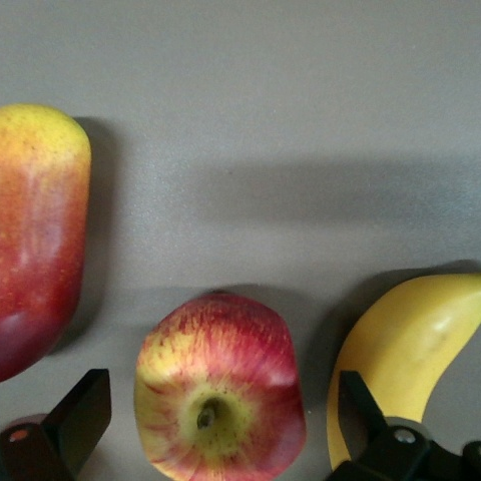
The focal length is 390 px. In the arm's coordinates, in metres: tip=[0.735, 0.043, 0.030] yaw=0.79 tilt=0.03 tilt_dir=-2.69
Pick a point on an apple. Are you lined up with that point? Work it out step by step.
Apple: at (220, 392)
Going straight down, the gripper lands at: (224, 391)
Error right in the picture ~ 0.002 m
Error up in the picture ~ 0.013 m
Picture right, in the arm's axes = (cos(yaw), sin(yaw)) = (cos(0.79), sin(0.79)) = (0.704, 0.710)
Picture up, in the arm's axes = (-sin(yaw), cos(yaw)) = (-0.710, 0.704)
Move = error right * picture right + error up * picture up = 0.002 * (0.704, 0.710) + 0.013 * (-0.710, 0.704) = (-0.008, 0.011) m
Goal = tip + move = (0.735, 0.043) + (-0.008, 0.011) = (0.727, 0.054) m
Distance to move = sqrt((-0.008)**2 + 0.011**2) = 0.014 m
Lined up (within 0.02 m)? 0.014 < 0.02, so yes
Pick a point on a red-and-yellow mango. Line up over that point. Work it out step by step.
Red-and-yellow mango: at (4, 242)
Going straight down, the gripper lands at: (224, 391)
Error right in the picture ~ -0.077 m
Error up in the picture ~ 0.066 m
Picture right, in the arm's axes = (cos(yaw), sin(yaw)) = (cos(0.79), sin(0.79)) = (0.704, 0.710)
Picture up, in the arm's axes = (-sin(yaw), cos(yaw)) = (-0.710, 0.704)
Move = error right * picture right + error up * picture up = -0.077 * (0.704, 0.710) + 0.066 * (-0.710, 0.704) = (-0.101, -0.008) m
Goal = tip + move = (0.735, 0.043) + (-0.101, -0.008) = (0.634, 0.035) m
Distance to move = sqrt((-0.101)**2 + (-0.008)**2) = 0.101 m
Lined up before moving (within 0.02 m)? 0.101 >= 0.02, so no
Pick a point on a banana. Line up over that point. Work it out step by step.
Banana: at (426, 346)
Going straight down, the gripper lands at: (224, 391)
Error right in the picture ~ 0.084 m
Error up in the picture ~ 0.019 m
Picture right, in the arm's axes = (cos(yaw), sin(yaw)) = (cos(0.79), sin(0.79)) = (0.704, 0.710)
Picture up, in the arm's axes = (-sin(yaw), cos(yaw)) = (-0.710, 0.704)
Move = error right * picture right + error up * picture up = 0.084 * (0.704, 0.710) + 0.019 * (-0.710, 0.704) = (0.046, 0.073) m
Goal = tip + move = (0.735, 0.043) + (0.046, 0.073) = (0.781, 0.116) m
Distance to move = sqrt(0.046**2 + 0.073**2) = 0.086 m
Lined up before moving (within 0.02 m)? 0.086 >= 0.02, so no
